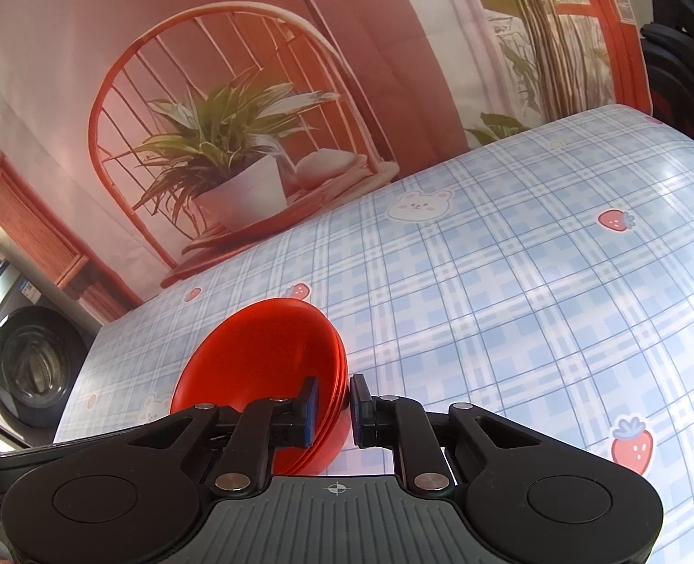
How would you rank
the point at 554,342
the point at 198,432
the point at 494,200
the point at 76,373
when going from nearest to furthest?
1. the point at 198,432
2. the point at 554,342
3. the point at 494,200
4. the point at 76,373

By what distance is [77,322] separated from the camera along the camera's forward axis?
113.1 centimetres

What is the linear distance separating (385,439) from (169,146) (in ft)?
1.593

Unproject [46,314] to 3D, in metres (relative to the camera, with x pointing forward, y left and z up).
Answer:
(0.973, 1.227, -0.110)

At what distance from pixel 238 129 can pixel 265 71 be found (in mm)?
91

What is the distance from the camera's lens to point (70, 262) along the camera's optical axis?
20.59 inches

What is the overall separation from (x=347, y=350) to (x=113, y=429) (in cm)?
30.3

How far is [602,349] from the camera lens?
0.474ft

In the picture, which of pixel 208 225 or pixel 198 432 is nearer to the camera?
pixel 198 432

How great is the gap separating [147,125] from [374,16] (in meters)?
0.340

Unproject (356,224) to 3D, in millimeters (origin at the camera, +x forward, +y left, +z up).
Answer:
(341, -10, 59)

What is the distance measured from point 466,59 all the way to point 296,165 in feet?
0.948

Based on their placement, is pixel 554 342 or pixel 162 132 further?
pixel 162 132

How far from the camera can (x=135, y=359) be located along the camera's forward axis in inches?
14.73

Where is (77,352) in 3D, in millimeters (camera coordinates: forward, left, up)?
(1062, 1127, -278)

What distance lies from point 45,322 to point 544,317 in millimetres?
1560

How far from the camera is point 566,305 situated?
0.572 ft

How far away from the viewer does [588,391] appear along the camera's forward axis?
0.136m

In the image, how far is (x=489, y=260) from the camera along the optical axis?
0.226 metres

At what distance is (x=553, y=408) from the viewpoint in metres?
0.141

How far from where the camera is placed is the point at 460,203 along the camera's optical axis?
285 mm

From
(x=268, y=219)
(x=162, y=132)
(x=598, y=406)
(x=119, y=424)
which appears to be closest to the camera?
(x=598, y=406)
